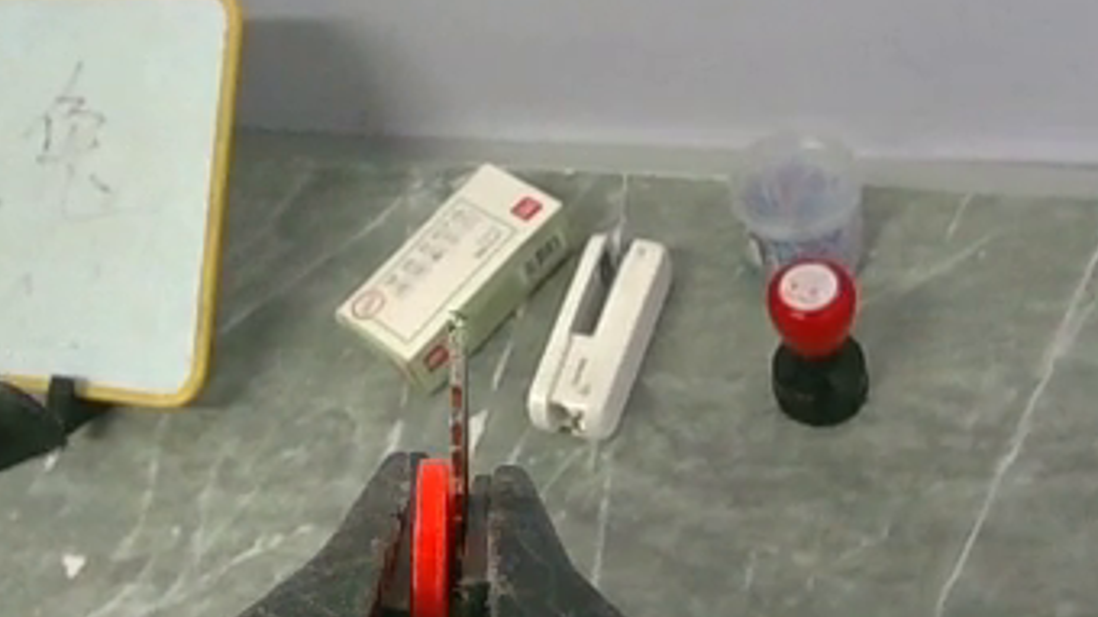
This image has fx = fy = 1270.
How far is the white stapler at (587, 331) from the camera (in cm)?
58.1
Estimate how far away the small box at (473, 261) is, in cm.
62.4
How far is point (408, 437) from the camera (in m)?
0.61
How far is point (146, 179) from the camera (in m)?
0.64
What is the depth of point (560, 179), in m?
0.69
